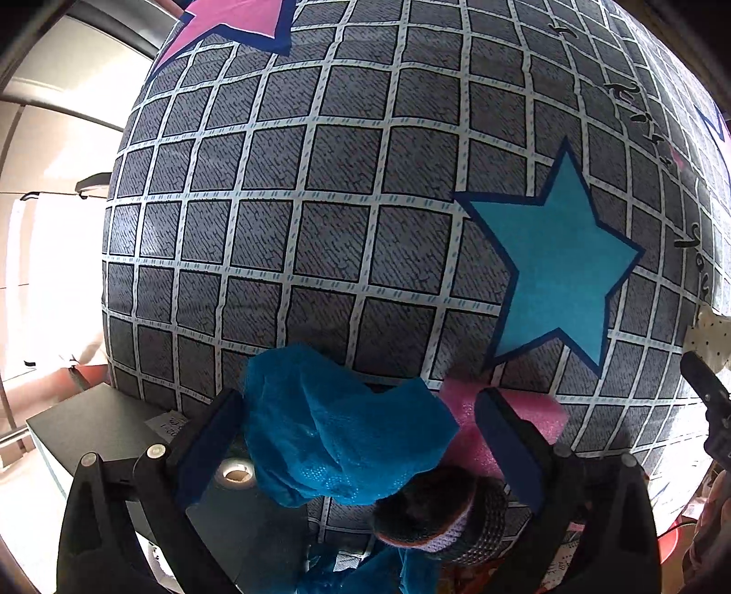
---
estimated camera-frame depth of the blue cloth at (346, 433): 9 centimeters
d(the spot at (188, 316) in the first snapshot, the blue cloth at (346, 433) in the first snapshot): 12 centimeters
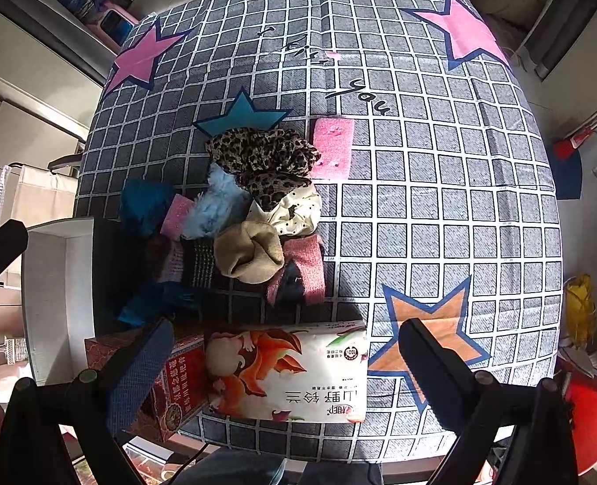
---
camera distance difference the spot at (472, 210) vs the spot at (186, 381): 7 centimeters
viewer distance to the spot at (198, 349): 22 centimeters
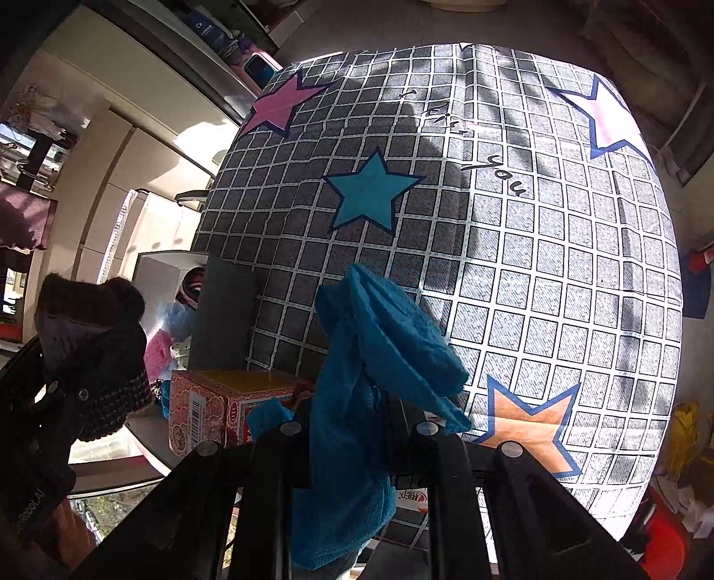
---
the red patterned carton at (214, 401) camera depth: 17 centimeters
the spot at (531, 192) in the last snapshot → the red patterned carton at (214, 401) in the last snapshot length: 38 centimeters
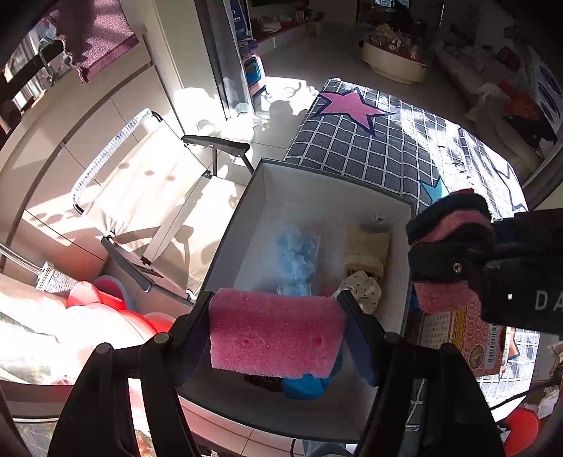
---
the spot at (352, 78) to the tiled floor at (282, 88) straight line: 75 centimeters
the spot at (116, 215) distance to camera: 53 centimeters
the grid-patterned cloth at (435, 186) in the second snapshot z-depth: 28 centimeters
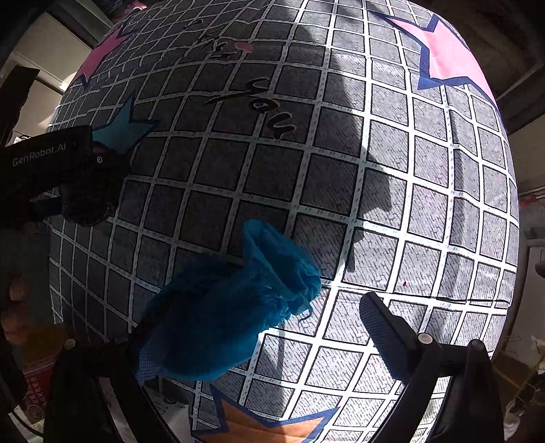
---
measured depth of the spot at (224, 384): 13 centimeters
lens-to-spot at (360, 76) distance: 14 centimeters
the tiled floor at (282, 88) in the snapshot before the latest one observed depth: 148 centimeters
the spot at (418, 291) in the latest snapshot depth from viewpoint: 12 centimeters
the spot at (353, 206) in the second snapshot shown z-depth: 29 centimeters
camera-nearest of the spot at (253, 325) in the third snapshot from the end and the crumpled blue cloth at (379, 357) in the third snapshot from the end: the crumpled blue cloth at (379, 357) in the third snapshot from the end
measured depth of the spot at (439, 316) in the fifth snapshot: 11 centimeters
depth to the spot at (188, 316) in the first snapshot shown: 15 centimeters
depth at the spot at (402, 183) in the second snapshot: 29 centimeters
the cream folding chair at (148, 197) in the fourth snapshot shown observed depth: 61 centimeters
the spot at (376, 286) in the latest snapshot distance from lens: 13 centimeters
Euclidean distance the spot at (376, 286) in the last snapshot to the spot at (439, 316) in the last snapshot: 6 centimeters
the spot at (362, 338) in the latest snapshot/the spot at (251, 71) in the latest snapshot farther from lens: the spot at (251, 71) in the latest snapshot
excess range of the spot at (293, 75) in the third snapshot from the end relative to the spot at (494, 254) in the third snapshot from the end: 18 centimeters
